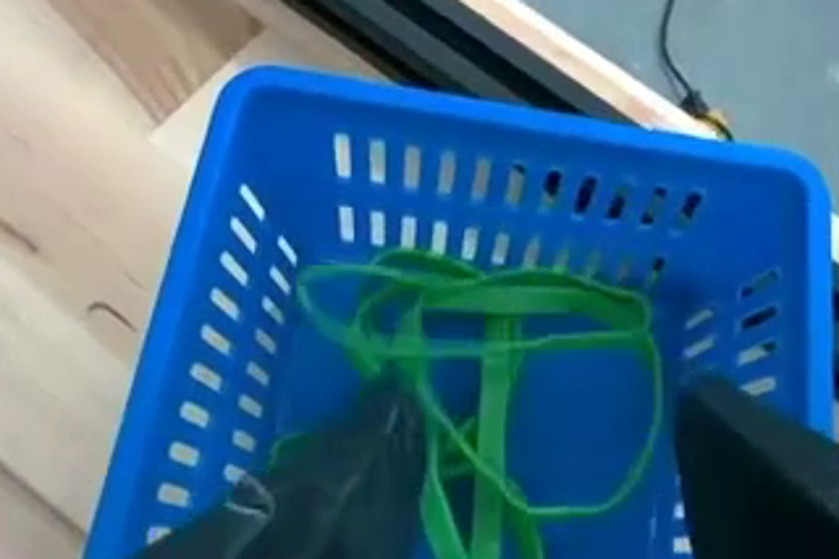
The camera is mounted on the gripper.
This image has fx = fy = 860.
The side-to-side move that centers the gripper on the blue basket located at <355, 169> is 3.6 centimeters left.
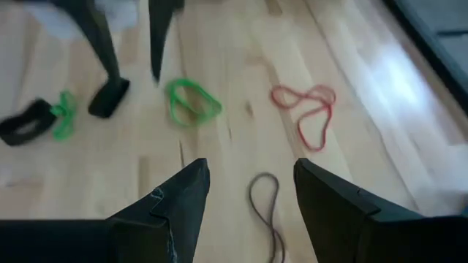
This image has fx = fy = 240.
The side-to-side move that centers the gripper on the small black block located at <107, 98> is 14.5 centimeters left.
